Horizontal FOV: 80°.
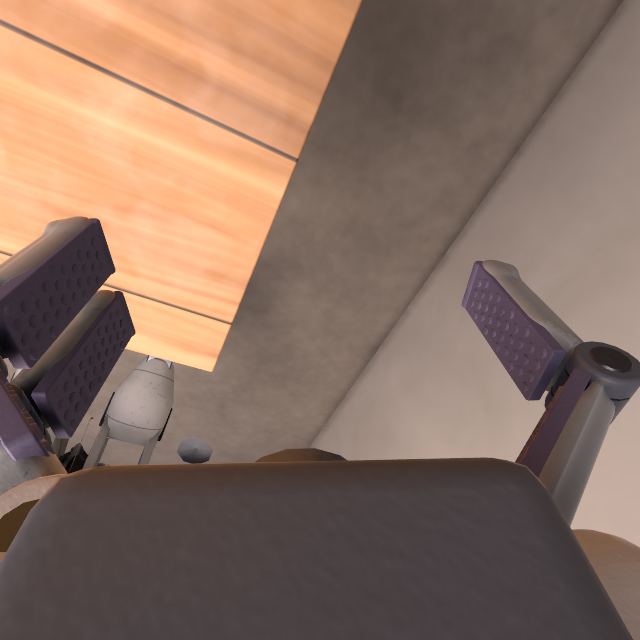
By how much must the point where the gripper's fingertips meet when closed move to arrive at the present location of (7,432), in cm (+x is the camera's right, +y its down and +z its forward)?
(-3.6, 2.9, -7.9)

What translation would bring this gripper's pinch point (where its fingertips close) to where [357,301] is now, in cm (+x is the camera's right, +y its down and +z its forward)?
(13.1, -4.8, 111.5)

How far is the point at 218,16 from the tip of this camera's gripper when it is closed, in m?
0.17

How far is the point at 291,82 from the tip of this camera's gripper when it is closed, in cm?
14.8

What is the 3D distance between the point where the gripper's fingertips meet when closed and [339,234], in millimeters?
1003

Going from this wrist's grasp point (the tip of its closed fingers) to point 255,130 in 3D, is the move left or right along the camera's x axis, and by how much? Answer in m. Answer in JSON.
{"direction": "left", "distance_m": 0.032}

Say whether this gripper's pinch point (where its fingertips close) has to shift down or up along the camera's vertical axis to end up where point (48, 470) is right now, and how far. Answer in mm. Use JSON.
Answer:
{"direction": "down", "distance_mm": 35}

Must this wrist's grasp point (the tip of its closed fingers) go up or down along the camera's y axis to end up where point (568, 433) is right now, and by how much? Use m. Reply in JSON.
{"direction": "down", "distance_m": 0.035}

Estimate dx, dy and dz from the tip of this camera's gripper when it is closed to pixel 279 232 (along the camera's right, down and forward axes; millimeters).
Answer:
(-109, -239, 957)

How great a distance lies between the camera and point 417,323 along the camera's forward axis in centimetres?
118.4

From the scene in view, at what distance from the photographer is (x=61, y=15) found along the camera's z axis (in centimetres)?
19.2

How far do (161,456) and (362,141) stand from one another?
1.50m

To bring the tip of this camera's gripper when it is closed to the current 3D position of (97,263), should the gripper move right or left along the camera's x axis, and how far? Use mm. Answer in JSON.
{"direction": "left", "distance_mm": 60}

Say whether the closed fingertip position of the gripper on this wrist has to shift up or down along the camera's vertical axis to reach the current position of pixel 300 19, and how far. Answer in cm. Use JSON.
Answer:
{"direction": "up", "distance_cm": 14.5}

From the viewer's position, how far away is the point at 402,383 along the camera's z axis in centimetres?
115.6

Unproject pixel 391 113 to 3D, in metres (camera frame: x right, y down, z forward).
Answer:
(0.176, -0.507, 0.927)

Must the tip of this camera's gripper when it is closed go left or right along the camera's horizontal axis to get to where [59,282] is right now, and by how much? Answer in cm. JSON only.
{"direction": "left", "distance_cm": 5.9}

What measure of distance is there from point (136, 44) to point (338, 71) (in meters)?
0.80

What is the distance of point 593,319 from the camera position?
2.168 ft

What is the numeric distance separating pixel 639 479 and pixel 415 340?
673 mm
